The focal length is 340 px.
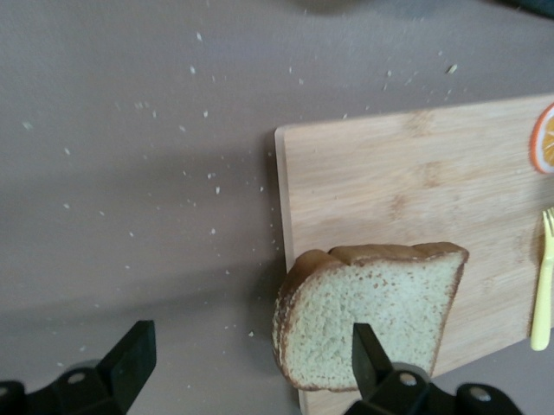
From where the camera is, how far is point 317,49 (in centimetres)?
20.1

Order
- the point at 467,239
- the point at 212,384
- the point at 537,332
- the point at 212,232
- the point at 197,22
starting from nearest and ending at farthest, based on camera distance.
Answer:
the point at 197,22 → the point at 212,232 → the point at 212,384 → the point at 467,239 → the point at 537,332

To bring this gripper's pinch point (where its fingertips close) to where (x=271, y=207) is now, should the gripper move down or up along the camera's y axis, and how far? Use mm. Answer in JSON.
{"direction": "up", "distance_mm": 61}

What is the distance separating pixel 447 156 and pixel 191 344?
223 millimetres

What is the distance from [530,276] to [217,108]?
316 millimetres

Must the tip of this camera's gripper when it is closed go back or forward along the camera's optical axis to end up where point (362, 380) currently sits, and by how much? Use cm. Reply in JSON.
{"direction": "back", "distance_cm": 3.6}

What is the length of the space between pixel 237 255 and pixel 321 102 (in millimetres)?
113

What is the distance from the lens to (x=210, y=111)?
0.191 meters

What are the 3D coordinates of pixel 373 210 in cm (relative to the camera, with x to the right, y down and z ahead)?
(6.5, 0.1, 23.1)

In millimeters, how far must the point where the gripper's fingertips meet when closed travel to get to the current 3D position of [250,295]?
70

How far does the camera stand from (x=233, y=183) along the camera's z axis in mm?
207

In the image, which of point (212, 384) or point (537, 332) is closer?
point (212, 384)

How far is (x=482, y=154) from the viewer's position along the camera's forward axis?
0.813 ft

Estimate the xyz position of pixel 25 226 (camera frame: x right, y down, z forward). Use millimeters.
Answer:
(-135, 9, 177)

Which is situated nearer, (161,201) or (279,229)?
(161,201)

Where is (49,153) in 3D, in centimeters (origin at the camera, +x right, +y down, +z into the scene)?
(-11.8, -2.9, 17.1)

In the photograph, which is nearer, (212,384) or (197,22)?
(197,22)

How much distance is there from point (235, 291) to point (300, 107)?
0.129 m

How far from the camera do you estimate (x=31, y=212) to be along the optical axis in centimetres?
17.6

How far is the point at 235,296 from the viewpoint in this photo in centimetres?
22.9

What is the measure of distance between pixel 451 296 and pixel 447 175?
0.304 feet

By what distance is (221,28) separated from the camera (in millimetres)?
181

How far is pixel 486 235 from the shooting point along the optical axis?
0.274 metres

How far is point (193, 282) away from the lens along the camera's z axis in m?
0.216

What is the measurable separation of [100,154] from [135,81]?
4.3 cm

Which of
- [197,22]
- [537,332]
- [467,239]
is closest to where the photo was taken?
[197,22]

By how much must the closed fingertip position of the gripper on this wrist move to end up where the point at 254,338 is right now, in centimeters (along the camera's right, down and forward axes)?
(-0.7, 3.5, 8.1)
